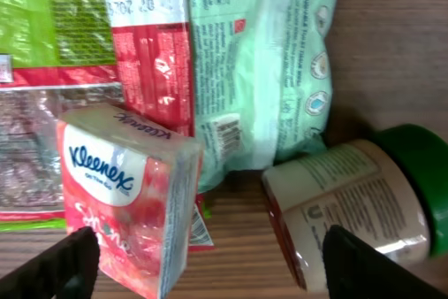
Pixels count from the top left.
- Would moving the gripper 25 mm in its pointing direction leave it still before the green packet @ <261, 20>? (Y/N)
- Y
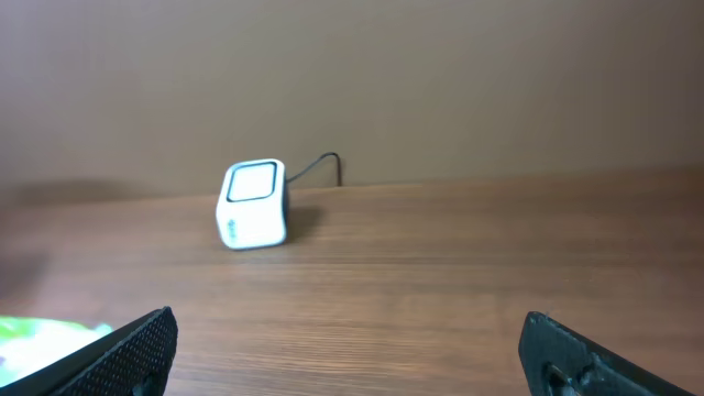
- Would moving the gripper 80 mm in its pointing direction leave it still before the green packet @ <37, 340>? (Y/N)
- Y
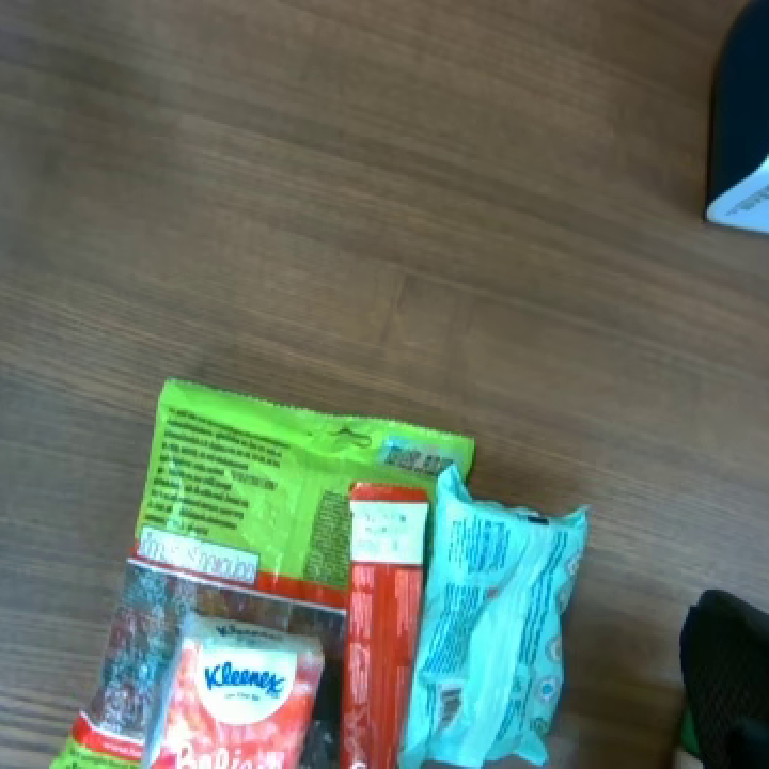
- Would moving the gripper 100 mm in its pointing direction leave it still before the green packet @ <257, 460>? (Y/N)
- Y
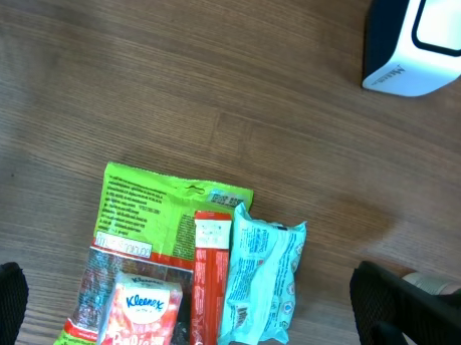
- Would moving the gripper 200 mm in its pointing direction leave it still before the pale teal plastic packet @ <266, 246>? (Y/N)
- N
